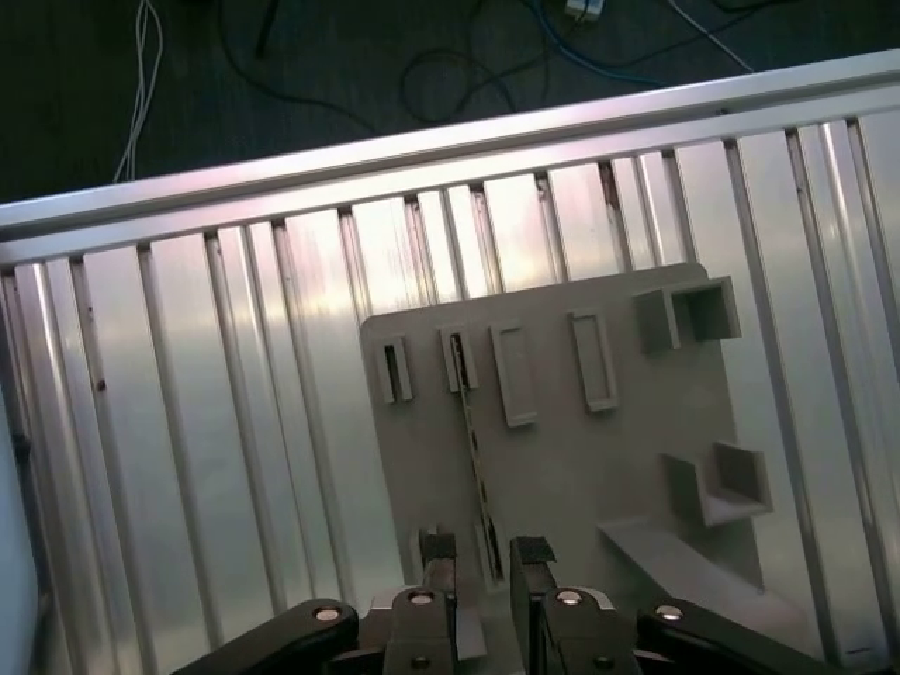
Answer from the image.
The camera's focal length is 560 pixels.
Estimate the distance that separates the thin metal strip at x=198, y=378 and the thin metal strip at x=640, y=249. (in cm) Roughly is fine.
27 cm
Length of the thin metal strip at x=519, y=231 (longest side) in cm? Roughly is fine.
7 cm
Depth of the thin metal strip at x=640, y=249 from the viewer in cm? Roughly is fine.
33 cm
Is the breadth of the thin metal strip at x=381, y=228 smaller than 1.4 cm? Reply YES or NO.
NO
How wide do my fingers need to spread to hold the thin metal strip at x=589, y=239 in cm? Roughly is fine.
3 cm
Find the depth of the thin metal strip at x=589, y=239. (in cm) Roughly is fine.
33 cm
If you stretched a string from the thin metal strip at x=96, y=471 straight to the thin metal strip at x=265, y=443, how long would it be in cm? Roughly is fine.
10 cm
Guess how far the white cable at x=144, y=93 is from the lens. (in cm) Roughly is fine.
114 cm
